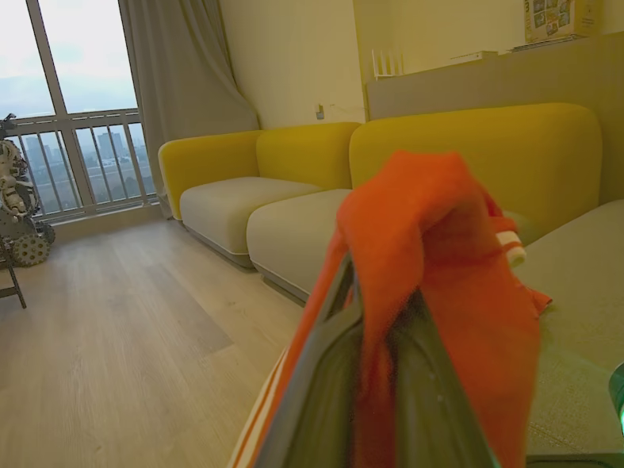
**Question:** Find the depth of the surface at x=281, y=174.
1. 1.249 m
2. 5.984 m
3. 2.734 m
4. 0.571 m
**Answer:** 3.

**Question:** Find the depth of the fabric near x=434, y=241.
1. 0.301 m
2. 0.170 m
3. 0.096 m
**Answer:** 3.

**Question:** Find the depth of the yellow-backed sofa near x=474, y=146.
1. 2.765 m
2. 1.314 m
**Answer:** 2.

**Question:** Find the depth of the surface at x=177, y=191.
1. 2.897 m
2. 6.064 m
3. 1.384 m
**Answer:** 1.

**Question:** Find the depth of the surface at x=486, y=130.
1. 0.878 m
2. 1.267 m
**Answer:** 2.

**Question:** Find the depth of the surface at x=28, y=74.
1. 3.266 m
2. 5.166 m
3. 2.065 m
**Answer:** 1.

